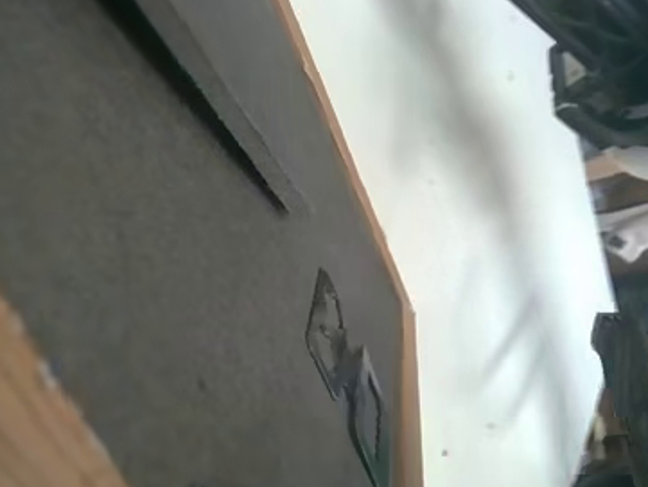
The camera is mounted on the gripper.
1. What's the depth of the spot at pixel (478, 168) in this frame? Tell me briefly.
Looks like 32.5cm.
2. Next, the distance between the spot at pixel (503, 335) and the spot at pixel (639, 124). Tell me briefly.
Close to 11.0cm.
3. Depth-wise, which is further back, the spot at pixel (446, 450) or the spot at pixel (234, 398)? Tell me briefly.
The spot at pixel (446, 450), it's more distant.
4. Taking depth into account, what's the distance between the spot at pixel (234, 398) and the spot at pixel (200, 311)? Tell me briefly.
Close to 1.0cm.
